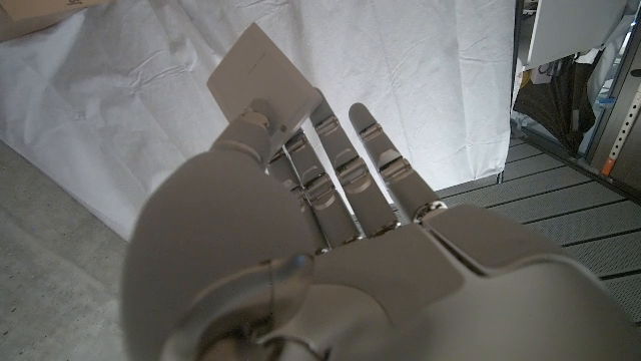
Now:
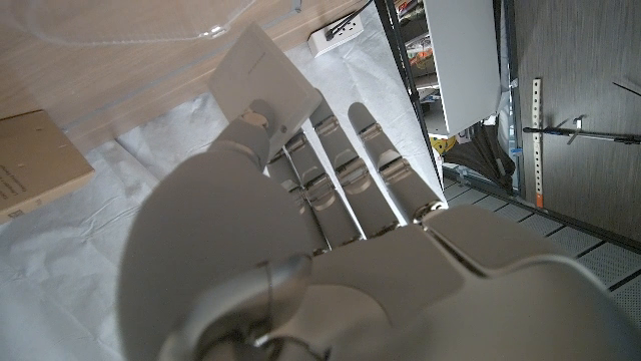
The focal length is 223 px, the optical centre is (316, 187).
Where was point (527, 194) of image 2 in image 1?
[595, 157]
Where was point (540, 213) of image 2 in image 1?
[601, 181]
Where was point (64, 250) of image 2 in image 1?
[116, 101]
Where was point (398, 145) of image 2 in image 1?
[477, 46]
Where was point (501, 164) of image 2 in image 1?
[577, 118]
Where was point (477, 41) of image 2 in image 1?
out of view
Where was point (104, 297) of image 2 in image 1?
[153, 157]
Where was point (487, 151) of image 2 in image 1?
[564, 99]
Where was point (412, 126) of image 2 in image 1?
[504, 21]
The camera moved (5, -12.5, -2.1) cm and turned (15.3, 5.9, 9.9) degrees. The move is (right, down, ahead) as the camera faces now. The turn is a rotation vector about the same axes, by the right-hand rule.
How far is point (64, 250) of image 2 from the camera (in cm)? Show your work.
In image 1: (116, 101)
Lens distortion: small, but non-square pixels can throw off triangulation
Estimated depth ≈ 69.4 cm
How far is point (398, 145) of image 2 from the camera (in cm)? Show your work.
In image 1: (477, 46)
Lens distortion: small, but non-square pixels can throw off triangulation
Estimated depth ≈ 83.0 cm
